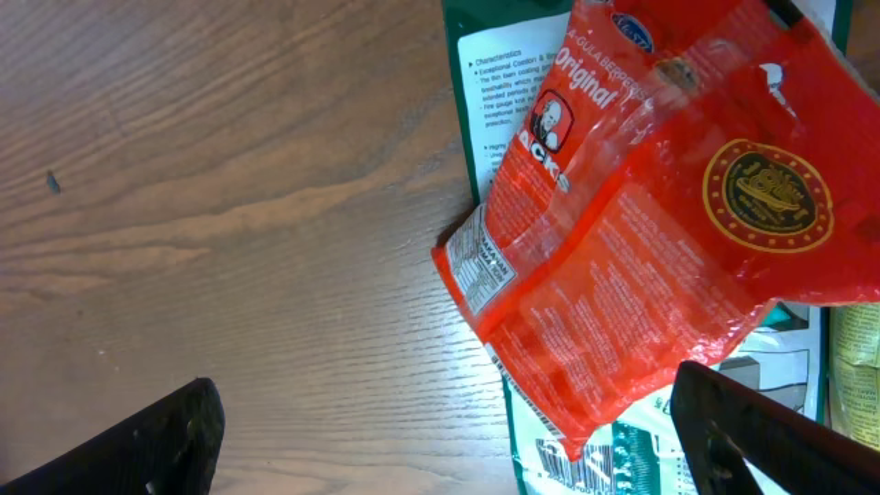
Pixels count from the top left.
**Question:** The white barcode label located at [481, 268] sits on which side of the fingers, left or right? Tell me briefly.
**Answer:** The white barcode label located at [481, 268]? right.

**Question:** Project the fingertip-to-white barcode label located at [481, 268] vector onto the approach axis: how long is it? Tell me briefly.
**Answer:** 75 mm more.

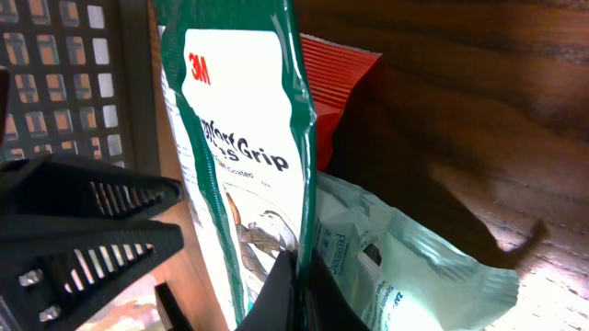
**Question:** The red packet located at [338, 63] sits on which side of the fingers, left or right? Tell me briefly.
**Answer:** The red packet located at [338, 63]? right.

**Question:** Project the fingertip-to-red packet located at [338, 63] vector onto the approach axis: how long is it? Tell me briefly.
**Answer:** 53 mm more.

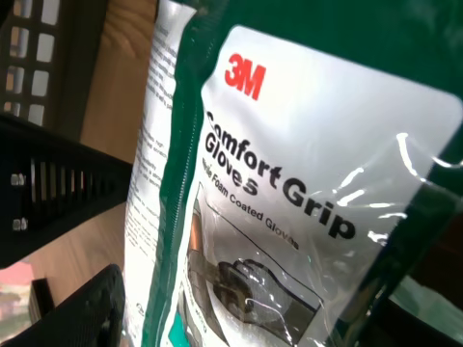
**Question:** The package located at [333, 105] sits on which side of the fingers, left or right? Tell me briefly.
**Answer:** The package located at [333, 105]? right.

